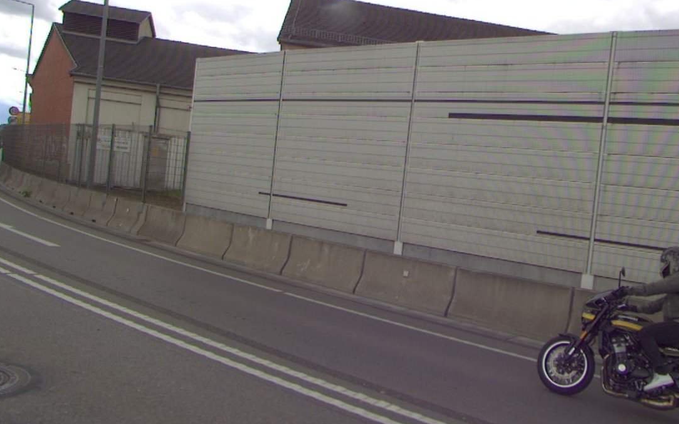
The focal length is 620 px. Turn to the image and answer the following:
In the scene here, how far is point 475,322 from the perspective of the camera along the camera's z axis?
9852mm

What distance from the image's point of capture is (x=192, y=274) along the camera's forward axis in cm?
1145

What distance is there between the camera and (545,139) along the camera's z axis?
10.8 m

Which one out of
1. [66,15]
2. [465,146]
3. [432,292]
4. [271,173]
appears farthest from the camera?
[66,15]

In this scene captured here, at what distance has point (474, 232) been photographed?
1168 cm

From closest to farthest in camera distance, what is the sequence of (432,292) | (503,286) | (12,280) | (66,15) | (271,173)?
(12,280)
(503,286)
(432,292)
(271,173)
(66,15)

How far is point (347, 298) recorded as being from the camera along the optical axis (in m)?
11.1

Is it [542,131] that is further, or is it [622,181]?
[542,131]

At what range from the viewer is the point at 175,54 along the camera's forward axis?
119 feet

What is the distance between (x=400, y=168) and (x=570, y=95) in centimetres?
376

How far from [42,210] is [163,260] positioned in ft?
34.1

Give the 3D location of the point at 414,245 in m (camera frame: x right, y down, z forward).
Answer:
(1.55, 0.67, 12.59)

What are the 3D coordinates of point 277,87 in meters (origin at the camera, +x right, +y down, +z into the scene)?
(-1.49, -2.96, 15.47)

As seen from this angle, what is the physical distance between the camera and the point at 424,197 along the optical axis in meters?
12.4

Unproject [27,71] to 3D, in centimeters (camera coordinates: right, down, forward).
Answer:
(-2127, -934, 4489)

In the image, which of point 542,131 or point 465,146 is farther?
point 465,146

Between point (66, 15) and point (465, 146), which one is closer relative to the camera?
point (465, 146)

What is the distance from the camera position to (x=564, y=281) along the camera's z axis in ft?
34.5

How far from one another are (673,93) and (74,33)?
34815 millimetres

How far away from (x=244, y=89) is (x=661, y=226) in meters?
10.9

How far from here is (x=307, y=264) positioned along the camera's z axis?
1258 cm

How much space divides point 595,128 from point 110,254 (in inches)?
374

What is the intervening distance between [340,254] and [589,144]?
5.01m
